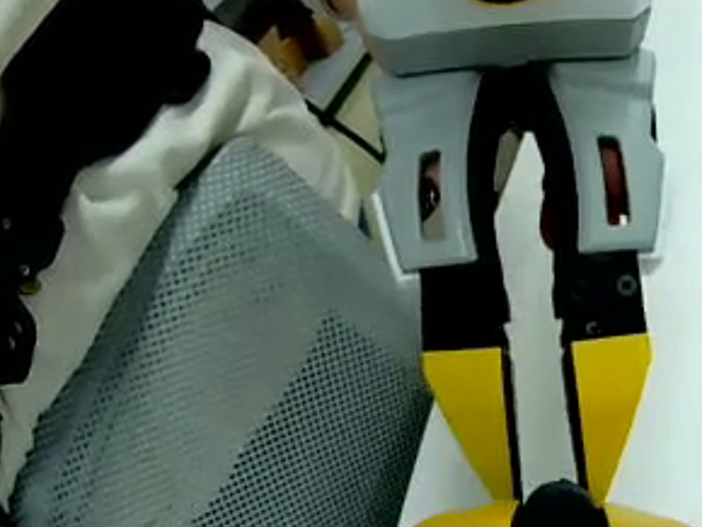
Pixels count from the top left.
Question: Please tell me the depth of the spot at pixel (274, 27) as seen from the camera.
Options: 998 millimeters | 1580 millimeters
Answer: 1580 millimeters

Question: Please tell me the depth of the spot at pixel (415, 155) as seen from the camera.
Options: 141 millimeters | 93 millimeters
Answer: 141 millimeters

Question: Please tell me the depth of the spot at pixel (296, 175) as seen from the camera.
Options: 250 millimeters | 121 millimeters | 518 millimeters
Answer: 250 millimeters

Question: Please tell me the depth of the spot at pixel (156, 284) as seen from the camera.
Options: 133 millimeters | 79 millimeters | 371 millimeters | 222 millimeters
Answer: 222 millimeters

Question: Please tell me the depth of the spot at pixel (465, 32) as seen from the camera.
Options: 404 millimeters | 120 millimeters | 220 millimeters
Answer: 120 millimeters

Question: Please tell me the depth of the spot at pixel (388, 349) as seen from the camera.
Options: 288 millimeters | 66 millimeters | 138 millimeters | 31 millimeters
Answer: 288 millimeters

